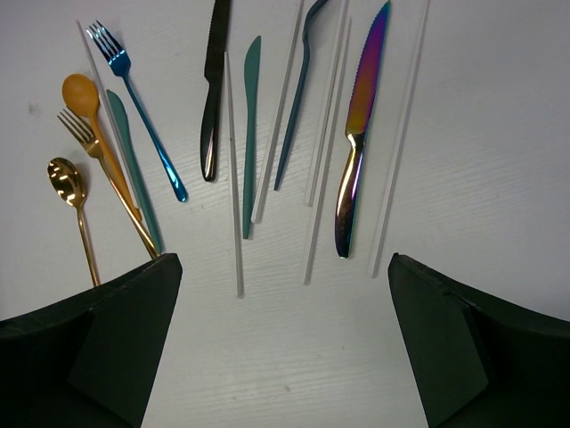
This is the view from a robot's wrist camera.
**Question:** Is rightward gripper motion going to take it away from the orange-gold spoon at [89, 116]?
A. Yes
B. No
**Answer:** A.

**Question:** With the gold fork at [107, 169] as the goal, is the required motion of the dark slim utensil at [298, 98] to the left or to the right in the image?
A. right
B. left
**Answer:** B.

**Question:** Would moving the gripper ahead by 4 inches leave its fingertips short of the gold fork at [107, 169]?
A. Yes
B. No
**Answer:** A.

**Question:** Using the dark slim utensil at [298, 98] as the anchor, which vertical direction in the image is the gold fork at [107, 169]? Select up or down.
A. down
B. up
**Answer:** A.

